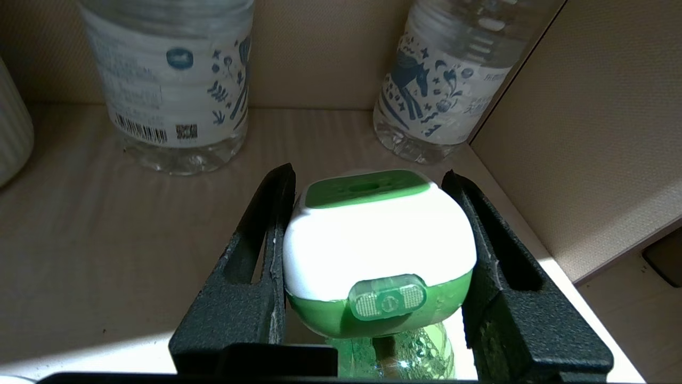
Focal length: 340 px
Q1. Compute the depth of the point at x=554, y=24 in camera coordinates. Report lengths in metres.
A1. Roughly 0.198 metres

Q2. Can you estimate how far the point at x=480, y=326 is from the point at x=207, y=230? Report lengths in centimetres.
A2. Roughly 13.0 centimetres

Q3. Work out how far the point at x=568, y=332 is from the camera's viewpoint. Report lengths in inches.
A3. Roughly 2.4 inches

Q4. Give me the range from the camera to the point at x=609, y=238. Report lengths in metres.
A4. Roughly 0.179 metres

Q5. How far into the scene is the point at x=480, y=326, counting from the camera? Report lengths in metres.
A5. Roughly 0.076 metres

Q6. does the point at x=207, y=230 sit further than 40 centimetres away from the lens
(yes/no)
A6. No

